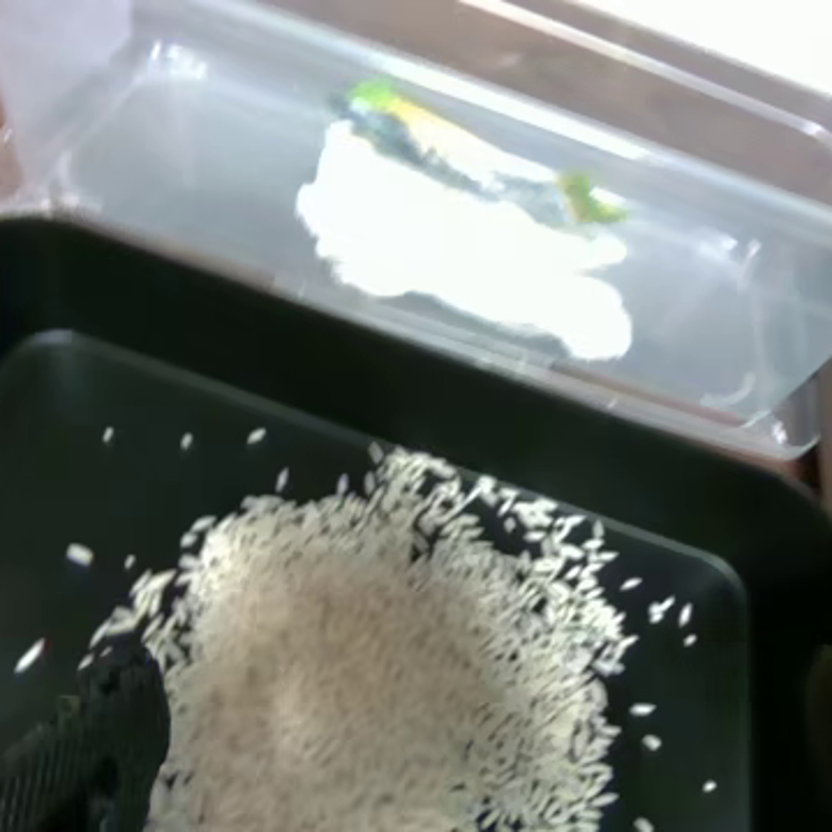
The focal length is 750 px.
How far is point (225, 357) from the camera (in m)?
0.238
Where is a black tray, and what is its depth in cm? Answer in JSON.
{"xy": [40, 320], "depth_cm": 23.4}
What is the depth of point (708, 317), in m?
0.268
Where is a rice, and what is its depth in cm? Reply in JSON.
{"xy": [382, 655], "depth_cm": 20.5}
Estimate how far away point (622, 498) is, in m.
0.248
